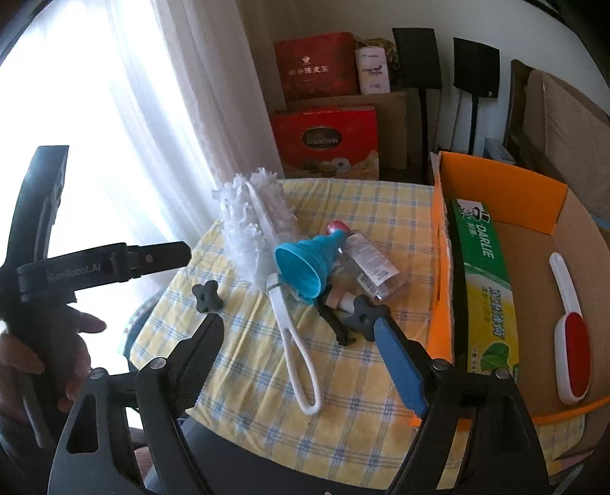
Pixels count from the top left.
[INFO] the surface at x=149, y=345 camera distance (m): 0.25
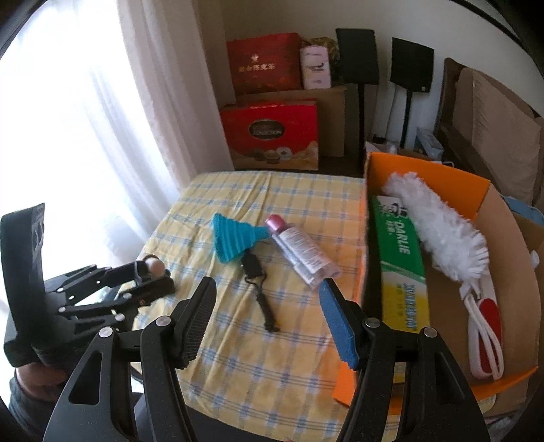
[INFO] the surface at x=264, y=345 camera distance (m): 0.20
